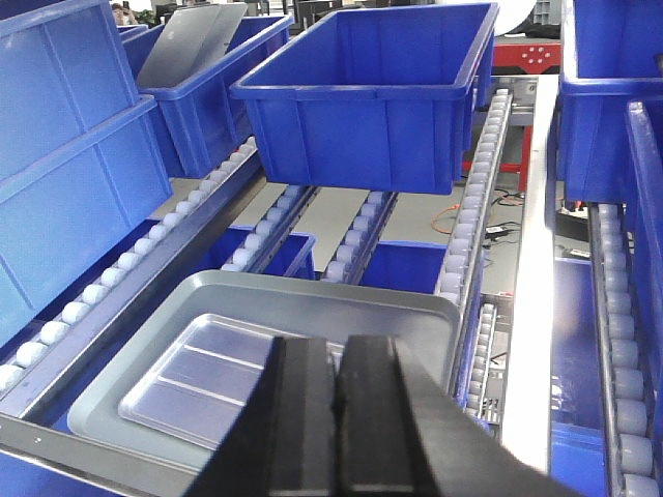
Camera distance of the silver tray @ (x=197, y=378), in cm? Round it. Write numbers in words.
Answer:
fifty-two centimetres
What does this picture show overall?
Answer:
It shows a gripper's dark, blurry fingers over a shallow grey tray on a rack with rows of white rollers, with several blue bins around it.
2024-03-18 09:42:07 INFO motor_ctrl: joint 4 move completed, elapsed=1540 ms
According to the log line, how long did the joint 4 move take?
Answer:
The joint 4 move took 1540 ms.
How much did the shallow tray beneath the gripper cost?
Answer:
Can't tell from the photo.
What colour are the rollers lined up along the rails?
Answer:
White.
